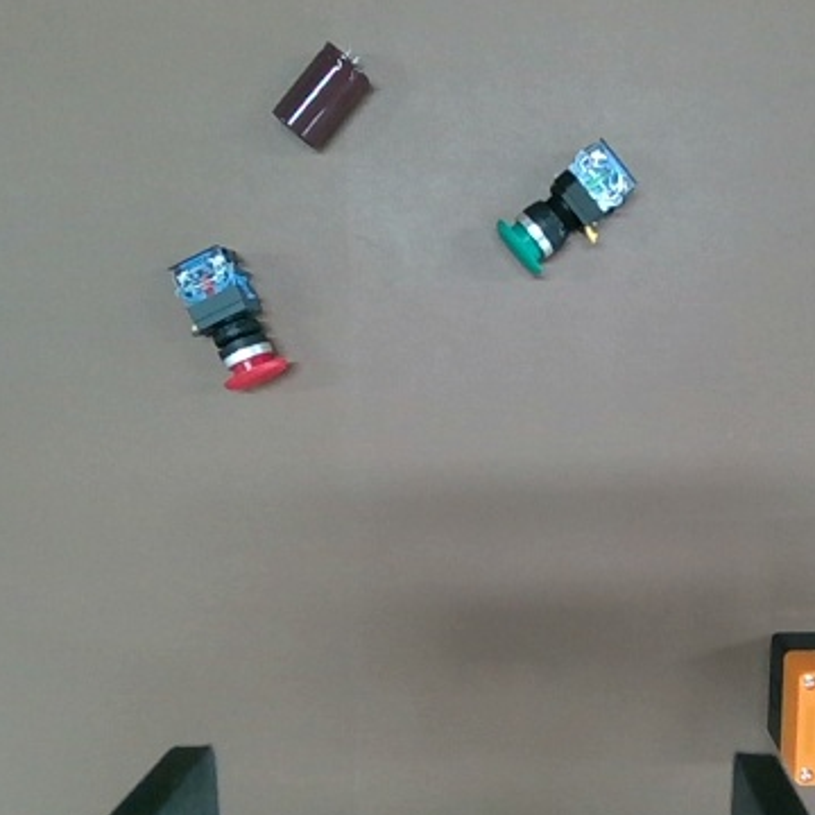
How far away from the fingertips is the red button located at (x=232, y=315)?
roughly 403 mm
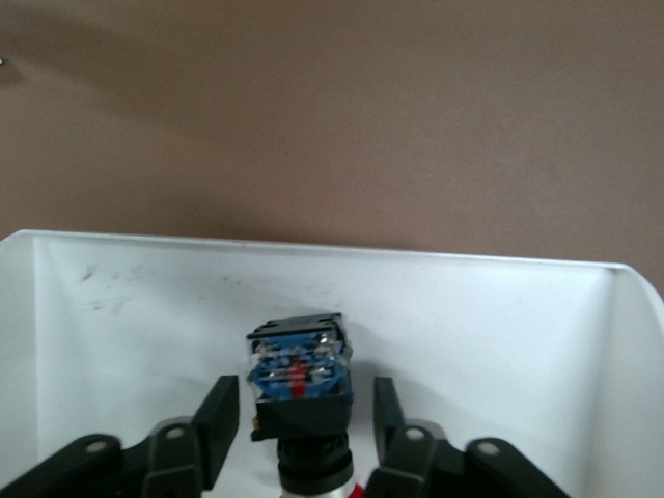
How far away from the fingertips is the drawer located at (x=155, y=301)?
roughly 108 mm
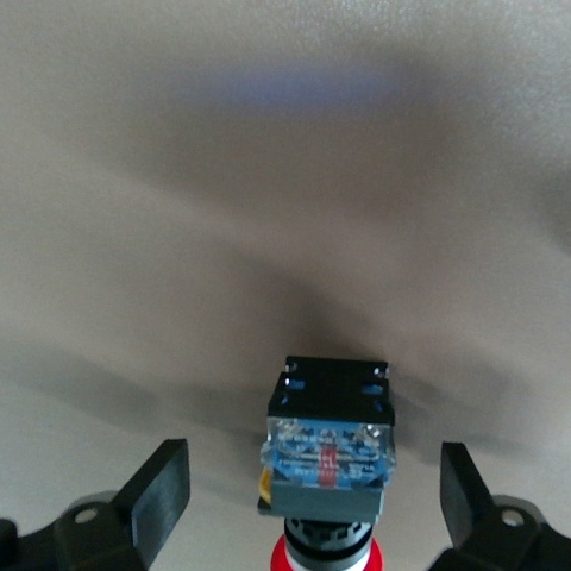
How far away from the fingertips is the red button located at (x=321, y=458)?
roughly 40 mm
